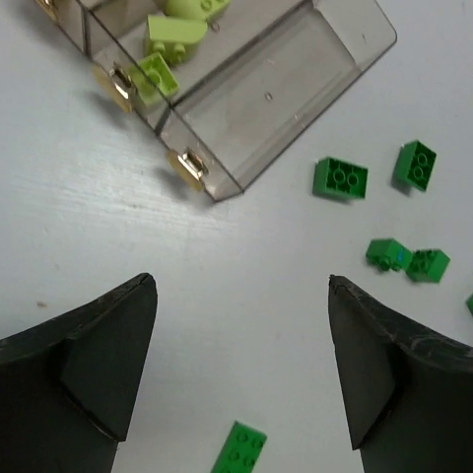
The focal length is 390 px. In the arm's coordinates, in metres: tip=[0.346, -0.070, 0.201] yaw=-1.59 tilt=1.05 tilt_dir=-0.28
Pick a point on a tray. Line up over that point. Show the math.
Tray: at (327, 59)
Where the gripper would land: (157, 282)
Offset right in the picture ≈ 0.164 m
Offset up in the picture ≈ 0.230 m
Picture right, in the arm's axes = (cos(yaw), sin(yaw)) = (cos(-1.59), sin(-1.59)) = (-0.019, -1.000)
Picture up, in the arm's axes = (-sin(yaw), cos(yaw)) = (1.000, -0.019)
Move = offset right × picture right + offset up × picture up = 0.164 × (-0.019, -1.000) + 0.230 × (1.000, -0.019) = (0.227, -0.168) m
Target = tip + move = (0.346, -0.070) + (0.227, -0.168) = (0.573, -0.238) m
Distance to move = √(0.227² + (-0.168)²) = 0.282 m
Lined up before moving (within 0.02 m)? 0.282 ≥ 0.02, so no
